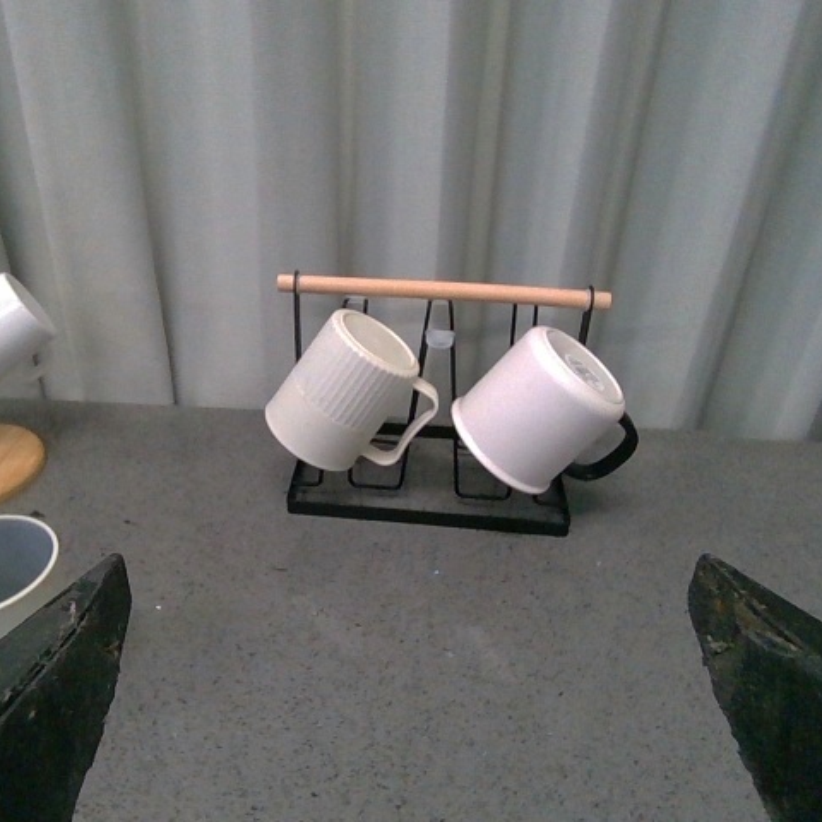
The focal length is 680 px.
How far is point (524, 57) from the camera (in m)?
0.55
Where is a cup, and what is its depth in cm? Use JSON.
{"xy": [357, 372], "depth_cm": 46.8}
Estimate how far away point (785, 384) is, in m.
0.65
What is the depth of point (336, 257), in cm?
63.4
